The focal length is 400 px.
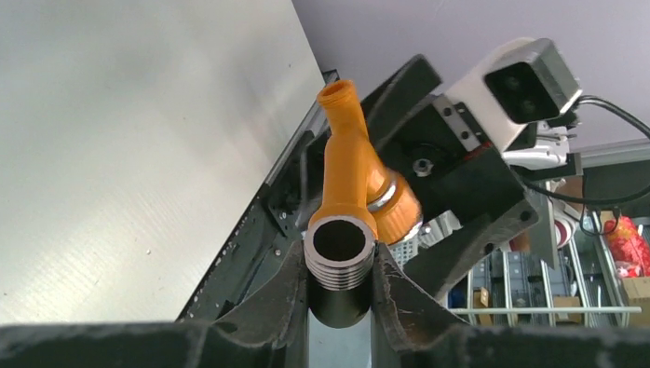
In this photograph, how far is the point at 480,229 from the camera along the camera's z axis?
0.853ft

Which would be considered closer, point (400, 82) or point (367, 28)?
point (400, 82)

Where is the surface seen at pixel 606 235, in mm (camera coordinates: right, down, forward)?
(2963, 537, 3994)

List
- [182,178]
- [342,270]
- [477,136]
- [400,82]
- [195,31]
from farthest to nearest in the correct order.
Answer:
1. [195,31]
2. [182,178]
3. [477,136]
4. [400,82]
5. [342,270]

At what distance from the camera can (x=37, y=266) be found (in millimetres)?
304

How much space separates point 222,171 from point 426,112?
0.306 m

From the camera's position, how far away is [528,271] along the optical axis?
417.3 cm

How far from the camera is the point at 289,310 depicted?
8.4cm

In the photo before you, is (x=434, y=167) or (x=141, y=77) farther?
(x=141, y=77)

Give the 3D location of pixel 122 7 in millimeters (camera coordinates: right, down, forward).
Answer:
(-196, -170, 404)

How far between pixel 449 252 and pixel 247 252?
316 millimetres

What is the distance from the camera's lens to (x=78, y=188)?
1.114 feet

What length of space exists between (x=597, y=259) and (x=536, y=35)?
422.3 cm

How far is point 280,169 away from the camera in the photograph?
61.2 centimetres

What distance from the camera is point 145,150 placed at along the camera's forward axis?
1.325 ft

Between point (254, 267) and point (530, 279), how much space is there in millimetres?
4358

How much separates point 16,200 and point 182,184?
0.520 feet

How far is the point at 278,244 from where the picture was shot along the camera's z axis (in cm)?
57.7

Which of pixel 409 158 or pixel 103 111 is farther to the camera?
pixel 103 111

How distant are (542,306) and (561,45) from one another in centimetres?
397.9

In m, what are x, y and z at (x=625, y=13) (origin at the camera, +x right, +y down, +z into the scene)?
(0.497, -0.282, 0.641)

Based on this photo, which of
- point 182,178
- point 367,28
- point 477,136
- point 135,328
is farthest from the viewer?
point 367,28

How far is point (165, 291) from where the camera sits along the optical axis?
0.400 meters
